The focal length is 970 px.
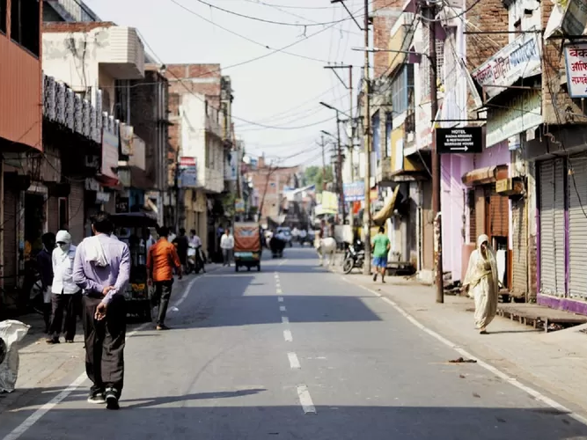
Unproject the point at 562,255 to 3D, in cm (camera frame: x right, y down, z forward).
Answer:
(590, 78, 2134)

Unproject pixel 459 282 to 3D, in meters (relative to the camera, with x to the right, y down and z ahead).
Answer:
(5.32, 2.01, 31.17)

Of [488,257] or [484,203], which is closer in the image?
[488,257]

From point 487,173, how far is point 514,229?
2.20m

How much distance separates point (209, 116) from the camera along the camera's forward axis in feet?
233

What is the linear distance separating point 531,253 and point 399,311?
3.47 meters

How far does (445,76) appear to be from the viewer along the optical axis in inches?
1254

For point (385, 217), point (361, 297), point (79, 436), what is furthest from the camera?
point (385, 217)

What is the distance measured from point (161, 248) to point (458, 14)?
1189 cm

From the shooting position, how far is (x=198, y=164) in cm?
6770

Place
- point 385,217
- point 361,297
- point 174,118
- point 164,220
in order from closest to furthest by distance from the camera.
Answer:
point 361,297
point 385,217
point 164,220
point 174,118

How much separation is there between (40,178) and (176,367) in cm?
1427

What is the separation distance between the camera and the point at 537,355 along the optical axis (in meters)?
15.0

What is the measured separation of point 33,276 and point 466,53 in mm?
13612

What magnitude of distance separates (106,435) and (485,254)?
11.2m

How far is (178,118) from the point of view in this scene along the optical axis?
68.7m

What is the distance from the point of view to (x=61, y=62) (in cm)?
3809

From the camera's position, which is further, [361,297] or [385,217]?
[385,217]

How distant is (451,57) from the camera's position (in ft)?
101

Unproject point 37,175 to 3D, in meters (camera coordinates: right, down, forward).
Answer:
(-6.83, -1.19, 25.89)

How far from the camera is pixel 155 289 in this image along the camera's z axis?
22.6m

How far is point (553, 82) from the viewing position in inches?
706
